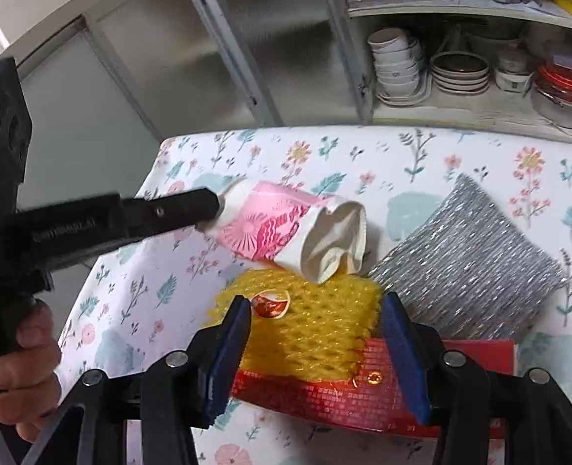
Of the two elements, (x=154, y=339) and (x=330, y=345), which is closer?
(x=330, y=345)

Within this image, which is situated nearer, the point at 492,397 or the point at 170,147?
the point at 492,397

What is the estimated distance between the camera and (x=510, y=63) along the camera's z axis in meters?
0.63

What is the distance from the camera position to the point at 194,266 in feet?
0.73

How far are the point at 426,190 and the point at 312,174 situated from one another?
85 millimetres

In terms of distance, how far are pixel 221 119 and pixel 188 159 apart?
654 mm

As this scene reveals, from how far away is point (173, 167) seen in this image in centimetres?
31.1

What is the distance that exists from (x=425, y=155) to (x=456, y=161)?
2.2 centimetres

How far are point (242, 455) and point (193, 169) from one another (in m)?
0.25

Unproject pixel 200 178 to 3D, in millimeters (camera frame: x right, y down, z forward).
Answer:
(-83, -51, 282)

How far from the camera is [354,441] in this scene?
121 mm

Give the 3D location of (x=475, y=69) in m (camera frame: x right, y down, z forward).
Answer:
(0.583, -0.512, 0.715)

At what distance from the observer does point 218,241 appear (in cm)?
17.5

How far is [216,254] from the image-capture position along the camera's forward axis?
220 mm

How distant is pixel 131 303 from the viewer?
0.747 feet

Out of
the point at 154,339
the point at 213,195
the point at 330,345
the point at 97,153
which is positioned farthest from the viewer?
the point at 97,153

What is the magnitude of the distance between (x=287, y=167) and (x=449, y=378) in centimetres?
20.1

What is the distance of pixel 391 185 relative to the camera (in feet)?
0.63

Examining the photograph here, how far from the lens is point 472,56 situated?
757 mm

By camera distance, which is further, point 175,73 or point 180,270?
point 175,73

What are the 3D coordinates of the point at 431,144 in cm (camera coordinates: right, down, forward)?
(10.0, -6.1, 18.8)

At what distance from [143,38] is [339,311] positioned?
781 millimetres

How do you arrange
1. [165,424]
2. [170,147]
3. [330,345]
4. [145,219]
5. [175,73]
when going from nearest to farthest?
[165,424] < [330,345] < [145,219] < [170,147] < [175,73]
